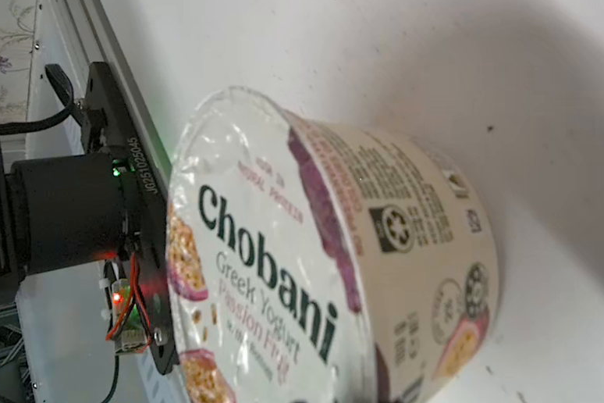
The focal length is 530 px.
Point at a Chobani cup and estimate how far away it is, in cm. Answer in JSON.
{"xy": [332, 249], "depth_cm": 9.2}
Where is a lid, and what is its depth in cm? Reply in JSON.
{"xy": [270, 315], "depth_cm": 11.1}
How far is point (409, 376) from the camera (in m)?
0.097
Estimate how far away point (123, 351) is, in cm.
31.3
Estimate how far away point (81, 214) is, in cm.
30.4
